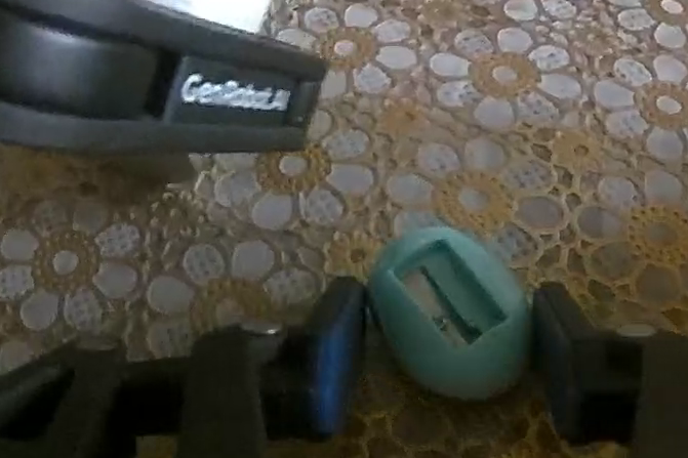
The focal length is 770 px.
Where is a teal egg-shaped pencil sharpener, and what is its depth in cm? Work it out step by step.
Position in the image: (453, 313)
Opposite edges: (416, 229), (494, 396)
Apparent size = sqrt((494 - 416)^2 + (396 - 229)^2) = 184 px
Physical size: about 3.8 cm
Distance from the camera = focal length * physical size / apparent size = 770 * 3.8 / 184 = 15.9 cm
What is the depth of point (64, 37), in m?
0.084
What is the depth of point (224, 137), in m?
0.116
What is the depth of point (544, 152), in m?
0.208
